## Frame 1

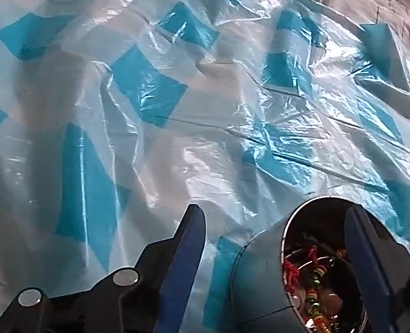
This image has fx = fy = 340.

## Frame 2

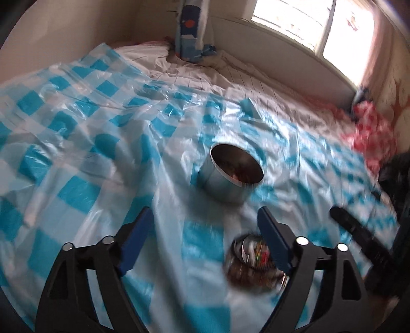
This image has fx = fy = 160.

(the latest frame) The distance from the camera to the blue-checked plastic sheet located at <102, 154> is 9.1 inches.
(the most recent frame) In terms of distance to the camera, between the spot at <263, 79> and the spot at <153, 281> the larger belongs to the spot at <263, 79>.
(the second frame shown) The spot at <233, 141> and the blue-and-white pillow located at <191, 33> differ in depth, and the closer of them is the spot at <233, 141>.
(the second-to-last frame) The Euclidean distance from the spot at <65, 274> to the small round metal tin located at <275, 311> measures 3.7 inches.
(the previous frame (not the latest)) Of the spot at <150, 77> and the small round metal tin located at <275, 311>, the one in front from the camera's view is the small round metal tin located at <275, 311>.
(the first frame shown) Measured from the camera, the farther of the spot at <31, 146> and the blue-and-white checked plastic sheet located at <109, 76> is the blue-and-white checked plastic sheet located at <109, 76>.
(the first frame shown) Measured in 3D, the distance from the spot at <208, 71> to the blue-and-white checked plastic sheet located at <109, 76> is 3.9 inches.
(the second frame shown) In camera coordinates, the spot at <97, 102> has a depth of 12.4 inches.
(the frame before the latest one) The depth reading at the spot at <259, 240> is 6.9 inches.
